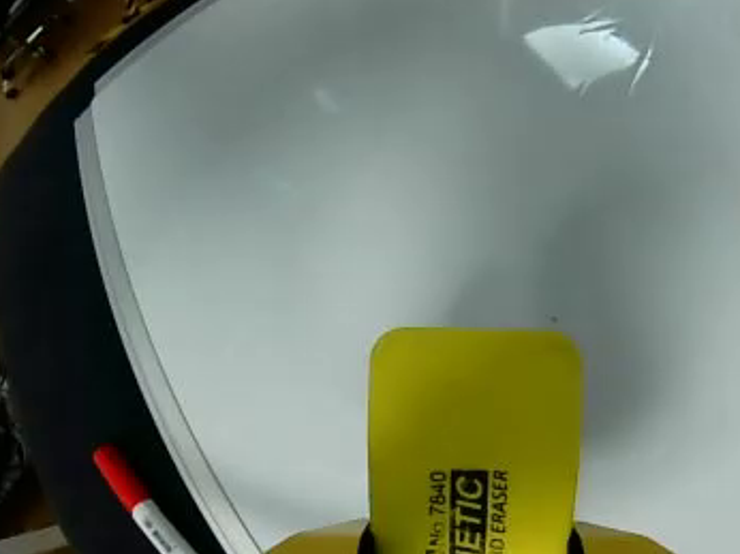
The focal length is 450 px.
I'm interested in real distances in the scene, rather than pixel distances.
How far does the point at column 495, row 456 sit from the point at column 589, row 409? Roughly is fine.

about 9 cm

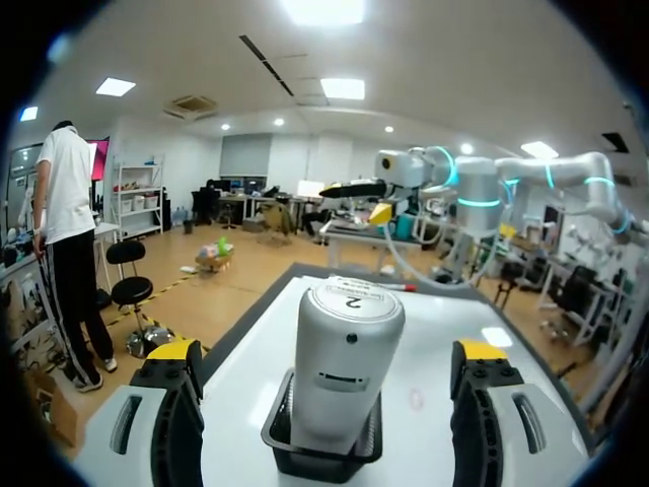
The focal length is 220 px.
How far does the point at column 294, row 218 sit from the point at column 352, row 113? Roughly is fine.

about 257 cm

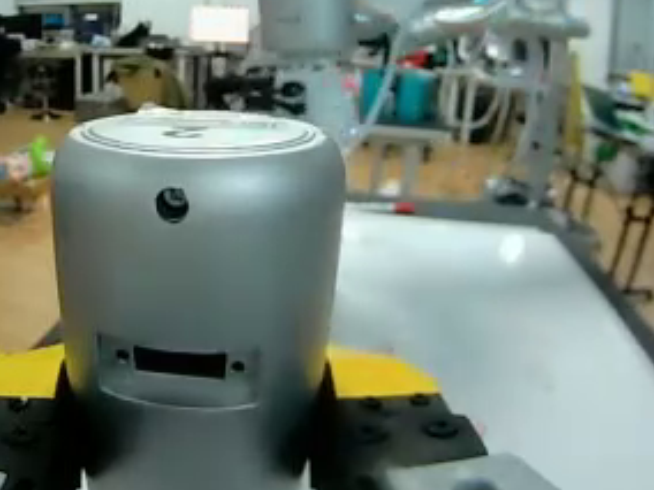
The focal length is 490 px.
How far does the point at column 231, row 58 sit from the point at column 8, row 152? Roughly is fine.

about 240 cm

